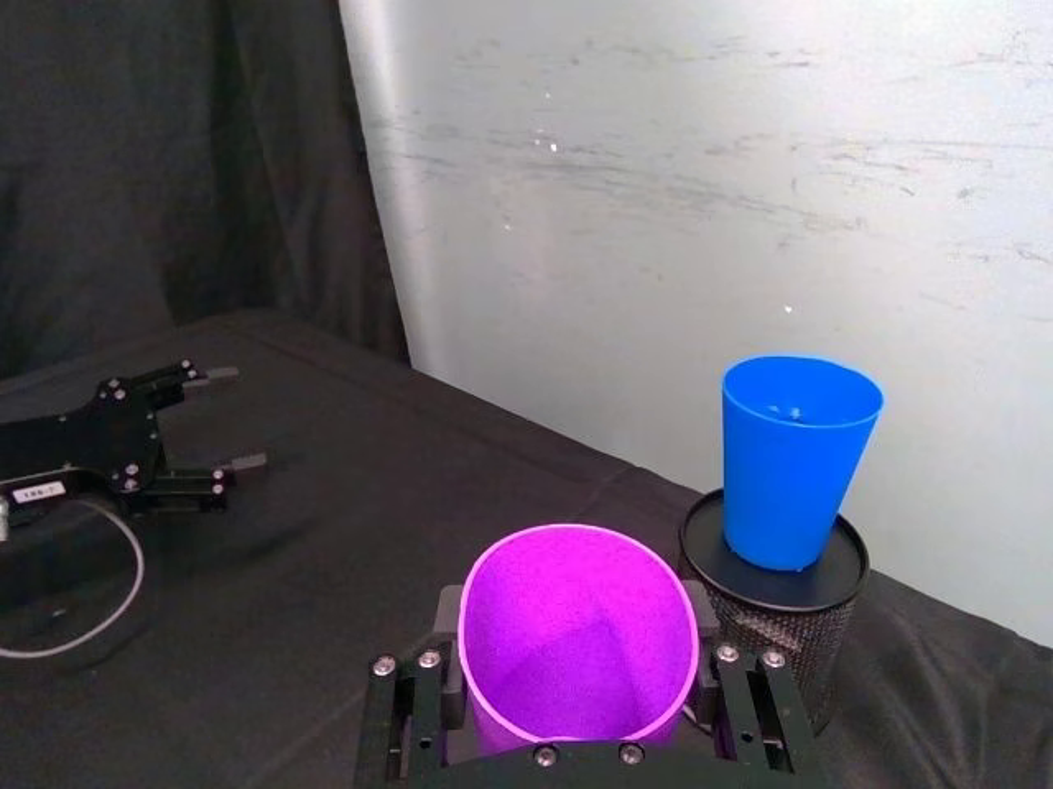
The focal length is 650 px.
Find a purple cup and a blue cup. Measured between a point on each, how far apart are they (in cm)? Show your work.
Purple cup: at (576, 632), depth ≈ 16.8 cm
Blue cup: at (807, 401), depth ≈ 29.6 cm
Difference across the image ≈ 13.0 cm
Depth difference = 29.6 - 16.8 = 12.8 cm
Total distance = √(difference across the image² + depth difference²) = √(13.0² + 12.8²) = 18.2 cm
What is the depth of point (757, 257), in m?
0.691
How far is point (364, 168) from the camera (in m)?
0.906
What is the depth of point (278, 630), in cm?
38.6
